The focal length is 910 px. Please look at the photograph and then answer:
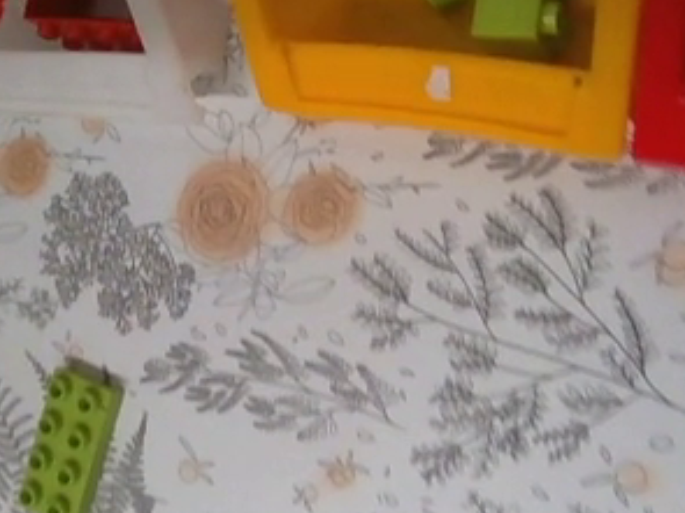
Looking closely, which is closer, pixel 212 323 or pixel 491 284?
pixel 491 284

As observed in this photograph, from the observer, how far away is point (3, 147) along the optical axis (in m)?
0.40

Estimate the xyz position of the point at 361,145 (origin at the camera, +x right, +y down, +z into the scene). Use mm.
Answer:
(6, -40, 338)

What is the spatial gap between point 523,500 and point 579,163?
0.363 feet

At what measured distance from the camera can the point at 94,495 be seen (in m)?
0.36

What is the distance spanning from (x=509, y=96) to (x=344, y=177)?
7.8 cm

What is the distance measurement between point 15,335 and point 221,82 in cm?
14.6

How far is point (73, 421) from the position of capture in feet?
1.19

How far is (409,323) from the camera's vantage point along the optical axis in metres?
0.32

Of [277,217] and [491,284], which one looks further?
[277,217]

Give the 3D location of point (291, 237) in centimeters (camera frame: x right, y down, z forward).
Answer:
(-2.0, -0.7, 34.4)

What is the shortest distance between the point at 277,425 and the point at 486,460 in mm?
78

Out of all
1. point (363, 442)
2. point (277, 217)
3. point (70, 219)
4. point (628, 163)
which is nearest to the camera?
point (628, 163)

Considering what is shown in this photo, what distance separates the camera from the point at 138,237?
0.37 m

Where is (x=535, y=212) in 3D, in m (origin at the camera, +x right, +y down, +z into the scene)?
(0.062, -0.014, 0.313)

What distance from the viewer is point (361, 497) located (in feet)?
1.06

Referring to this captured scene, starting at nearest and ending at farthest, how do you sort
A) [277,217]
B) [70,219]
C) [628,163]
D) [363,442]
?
[628,163], [363,442], [277,217], [70,219]

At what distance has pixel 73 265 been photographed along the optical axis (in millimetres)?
381

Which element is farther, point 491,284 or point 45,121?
point 45,121

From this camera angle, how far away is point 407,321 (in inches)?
12.78

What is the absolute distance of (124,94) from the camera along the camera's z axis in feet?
1.10

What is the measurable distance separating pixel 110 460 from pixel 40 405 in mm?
44

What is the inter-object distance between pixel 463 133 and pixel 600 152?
0.134 ft
